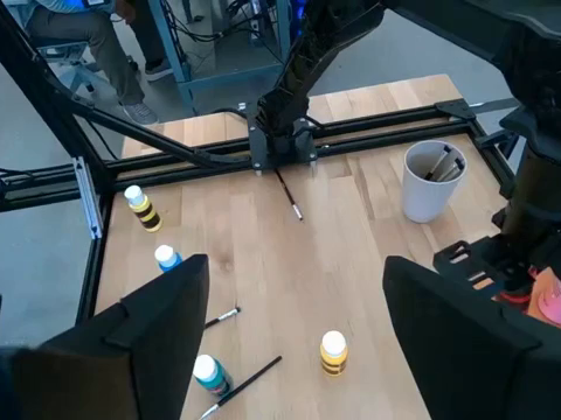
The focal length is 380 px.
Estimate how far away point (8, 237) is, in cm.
182.2
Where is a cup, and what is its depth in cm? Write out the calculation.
Pixel: (426, 194)
Endpoints: (406, 214), (447, 142)
Span in the image = √((447 − 406)² + (214 − 142)²) = 83 px
Physical span ≈ 13.0 cm
Depth = focal length × physical span ÷ span in the image = 380 × 13.0 ÷ 83 = 59.5 cm
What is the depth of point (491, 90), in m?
2.02
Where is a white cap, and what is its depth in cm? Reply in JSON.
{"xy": [332, 342], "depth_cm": 44.2}
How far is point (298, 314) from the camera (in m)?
0.57
